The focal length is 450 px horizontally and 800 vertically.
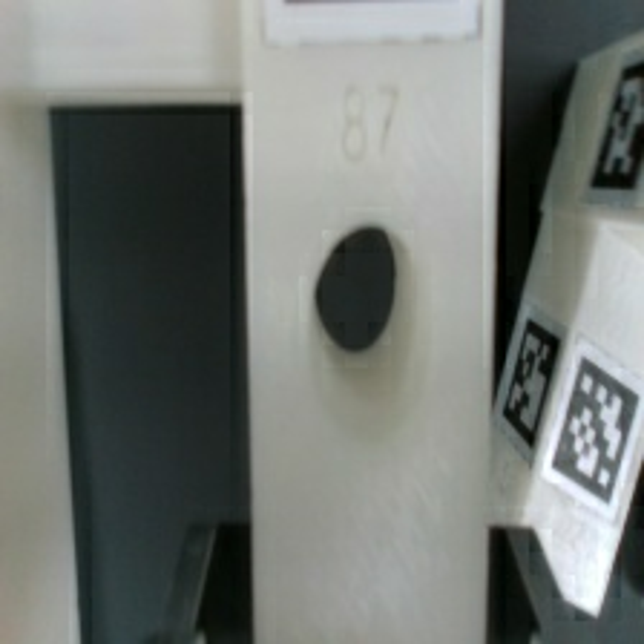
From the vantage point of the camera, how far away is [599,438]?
0.438 feet

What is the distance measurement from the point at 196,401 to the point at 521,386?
0.364ft

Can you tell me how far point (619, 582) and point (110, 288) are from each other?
0.19m

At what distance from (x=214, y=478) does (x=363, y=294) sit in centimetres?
6.6

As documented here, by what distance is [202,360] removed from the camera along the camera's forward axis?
0.527ft

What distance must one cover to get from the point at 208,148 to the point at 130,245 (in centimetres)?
3.3

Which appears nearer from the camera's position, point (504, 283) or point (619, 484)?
point (619, 484)

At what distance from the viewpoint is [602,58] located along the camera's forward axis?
0.14m

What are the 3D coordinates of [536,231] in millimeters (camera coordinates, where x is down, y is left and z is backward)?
(-16, -71, -155)

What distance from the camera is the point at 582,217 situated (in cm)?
13.5

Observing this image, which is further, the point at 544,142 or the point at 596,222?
the point at 544,142

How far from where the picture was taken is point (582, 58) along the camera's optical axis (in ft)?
0.49

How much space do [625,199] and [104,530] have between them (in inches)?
6.97

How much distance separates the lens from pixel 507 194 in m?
0.15

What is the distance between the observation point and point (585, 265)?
13.1cm

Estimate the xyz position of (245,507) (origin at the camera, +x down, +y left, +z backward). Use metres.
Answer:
(0.039, 0.029, -0.166)

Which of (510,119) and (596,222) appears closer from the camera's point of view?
(596,222)

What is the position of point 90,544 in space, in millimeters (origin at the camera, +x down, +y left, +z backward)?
(47, 87, -168)

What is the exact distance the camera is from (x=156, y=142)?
154 mm

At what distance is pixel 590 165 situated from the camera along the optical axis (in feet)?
0.44

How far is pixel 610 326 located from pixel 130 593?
169 mm
